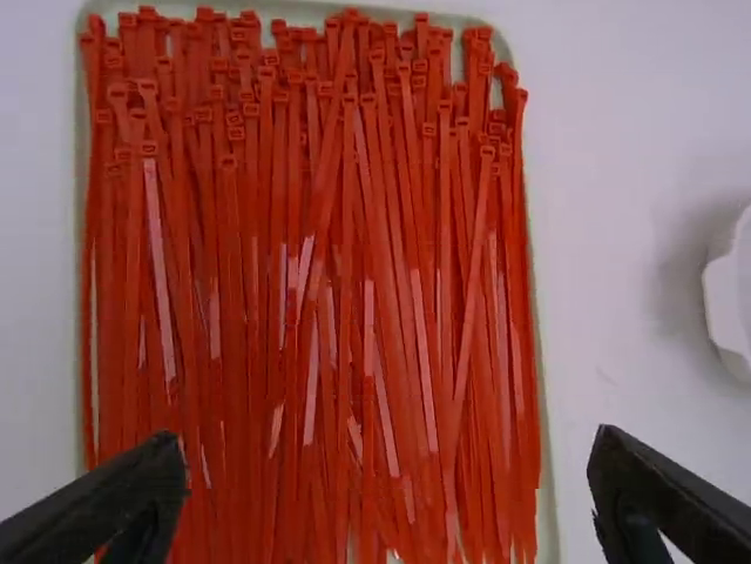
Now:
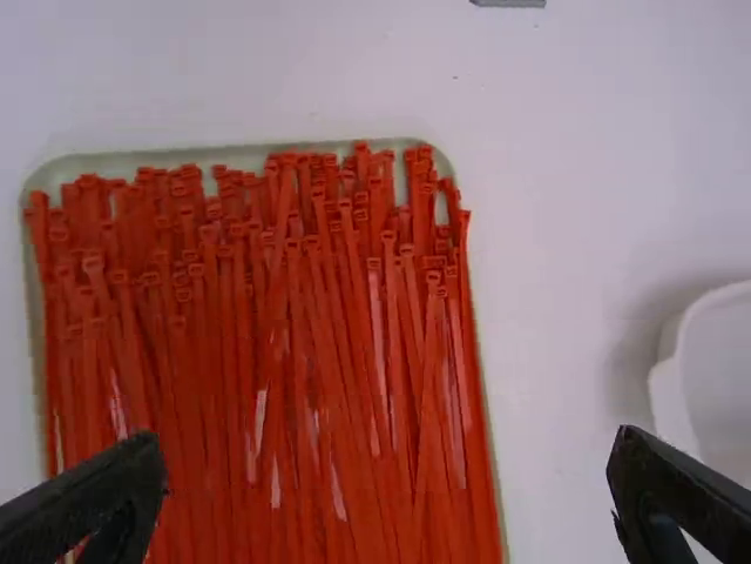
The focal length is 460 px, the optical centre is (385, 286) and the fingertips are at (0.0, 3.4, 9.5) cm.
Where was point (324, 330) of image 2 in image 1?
[375, 190]
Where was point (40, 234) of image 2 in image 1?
[95, 61]
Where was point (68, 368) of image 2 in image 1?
[111, 196]
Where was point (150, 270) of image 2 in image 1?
[204, 106]
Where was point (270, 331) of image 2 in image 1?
[321, 183]
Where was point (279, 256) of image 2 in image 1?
[336, 109]
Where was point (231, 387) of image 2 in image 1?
[277, 234]
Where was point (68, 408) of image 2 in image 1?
[107, 239]
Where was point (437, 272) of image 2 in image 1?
[492, 148]
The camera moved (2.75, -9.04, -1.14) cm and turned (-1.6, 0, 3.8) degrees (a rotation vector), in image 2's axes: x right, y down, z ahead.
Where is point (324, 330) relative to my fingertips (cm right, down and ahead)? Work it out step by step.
Same point in image 1: (375, 190)
Lens distortion: small
Without the rotation = (375, 190) rotated by (1.6, 0, -3.8) degrees = (368, 177)
Disparity in y = 177 - 330 = -153 px
Pixels from centre = 177 - 286 = -109 px
Depth = (focal length · move down - pixels from centre · move ahead) / disparity = (460 · (-9.04) - (-109) · (-1.14)) / (-153) = (-4158.4 - 124.26) / (-153) = -4282.66 / (-153) = 28.0 cm
Right of the camera = (x - centre x) · depth / focal length = (324 - 385) · 28.0 / 460 = -3.7 cm
Down from the camera = (y - centre y) · depth / focal length = (330 - 286) · 28.0 / 460 = 2.7 cm
From the fingertips = (right, down, depth) - fingertips = (-3.7, 2.7, 28.0) - (0.0, 3.4, 9.5) = (-3.7, -0.7, 18.5) cm
Between the fingers? no
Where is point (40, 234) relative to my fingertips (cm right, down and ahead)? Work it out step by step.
Same point in image 1: (95, 61)
Lens distortion: small
Without the rotation = (95, 61) rotated by (1.6, 0, -3.8) degrees = (76, 65)
Disparity in y = 65 - 234 = -169 px
Pixels from centre = 65 - 286 = -221 px
Depth = (focal length · move down - pixels from centre · move ahead) / disparity = (460 · (-9.04) - (-221) · (-1.14)) / (-169) = (-4158.4 - 251.94) / (-169) = -4410.34 / (-169) = 26.1 cm
Right of the camera ≈ -19.9 cm
Down from the camera ≈ -3.0 cm
From the fingertips = (right, down, depth) - fingertips = (-19.9, -3.0, 26.1) - (0.0, 3.4, 9.5) = (-19.9, -6.4, 16.6) cm
Between the fingers? no
